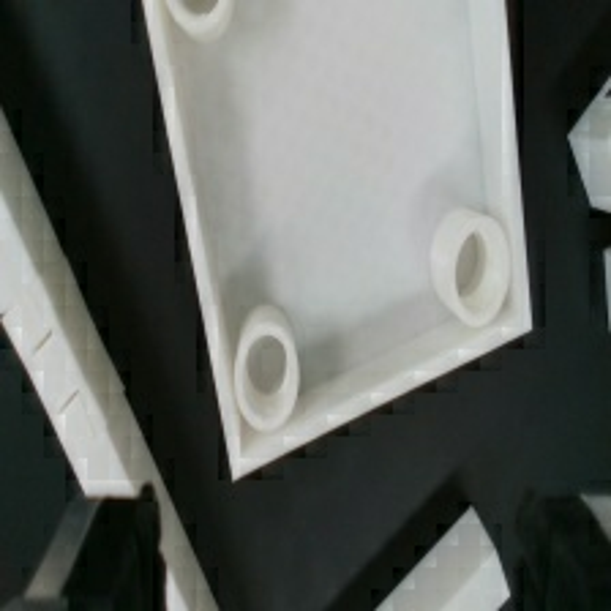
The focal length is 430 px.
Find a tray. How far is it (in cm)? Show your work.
Position in the image: (347, 175)
Endpoints: (189, 239), (517, 179)
Size in pixels = √((517 - 189)² + (239 - 179)²) = 333 px
Actual size ≈ 16.4 cm
Depth = focal length · actual size / size in pixels = 430 · 16.4 / 333 = 21.2 cm
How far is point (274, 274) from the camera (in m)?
0.23
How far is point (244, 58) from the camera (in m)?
0.22
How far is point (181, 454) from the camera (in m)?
0.24
